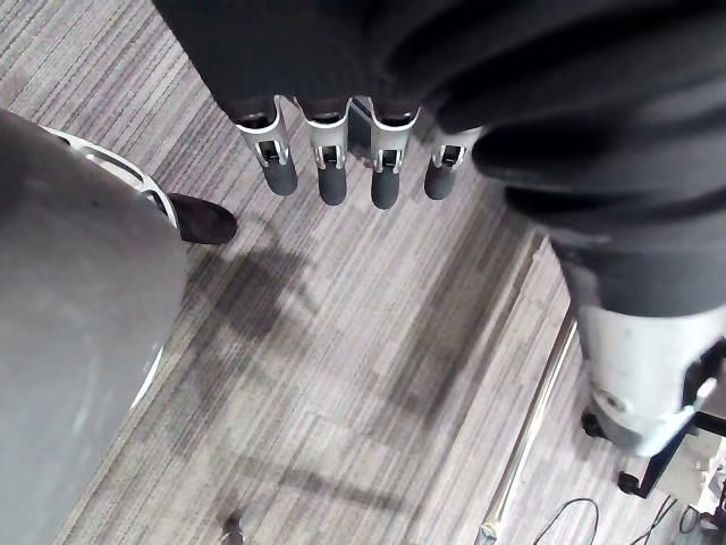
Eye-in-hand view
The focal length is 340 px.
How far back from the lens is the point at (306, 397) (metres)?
about 0.633 m
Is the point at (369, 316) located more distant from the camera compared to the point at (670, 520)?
no
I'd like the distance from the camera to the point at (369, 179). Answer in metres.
about 0.658 m
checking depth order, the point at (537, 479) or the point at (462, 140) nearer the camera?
the point at (462, 140)
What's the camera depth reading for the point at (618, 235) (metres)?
about 0.066 m
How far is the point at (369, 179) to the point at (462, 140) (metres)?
about 0.554 m
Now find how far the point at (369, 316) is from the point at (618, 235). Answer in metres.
about 0.614 m
